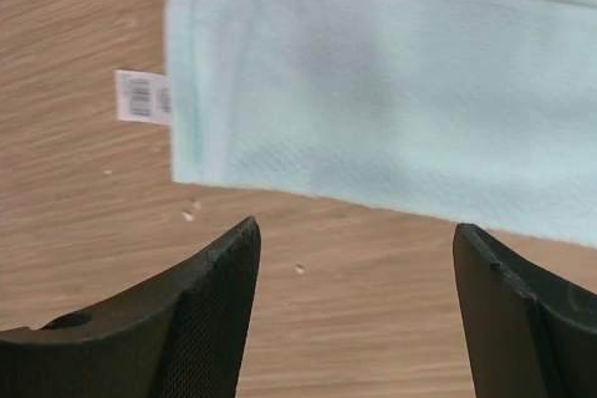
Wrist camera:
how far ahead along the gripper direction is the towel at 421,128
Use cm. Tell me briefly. 9.9 centimeters along the approach axis.
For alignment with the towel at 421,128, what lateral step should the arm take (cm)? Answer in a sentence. That's 3.0 centimeters to the right.
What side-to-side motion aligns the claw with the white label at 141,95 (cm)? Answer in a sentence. I'd say 13.3 centimeters to the left.
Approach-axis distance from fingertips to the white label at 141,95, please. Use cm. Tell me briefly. 14.1 centimeters.
